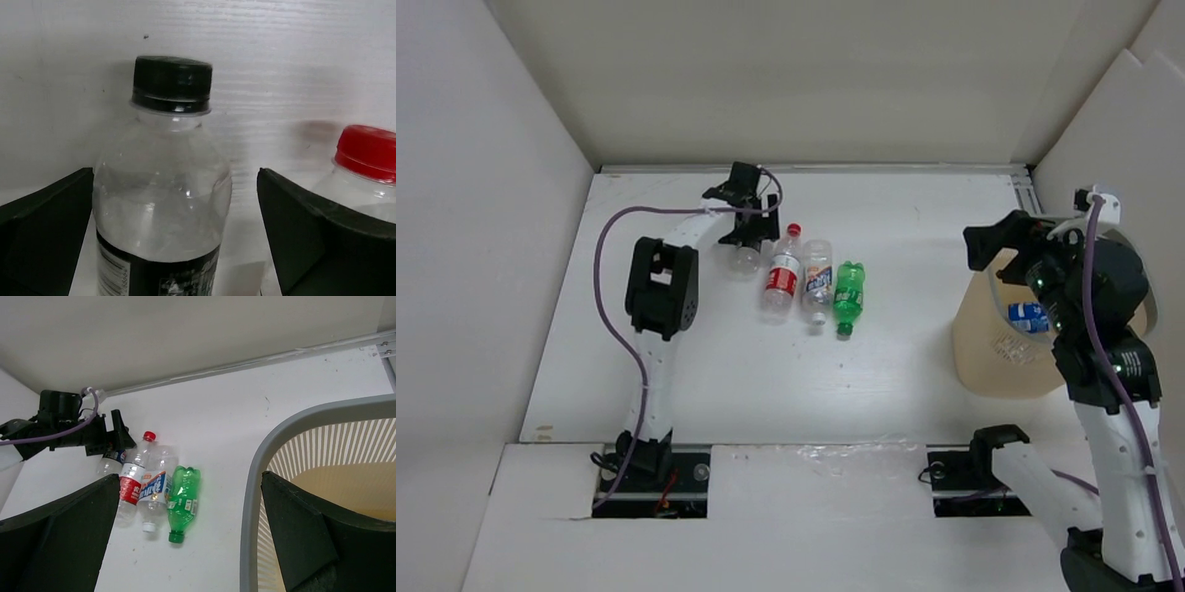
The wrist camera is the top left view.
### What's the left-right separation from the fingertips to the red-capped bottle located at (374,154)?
Approximately 87 mm right.

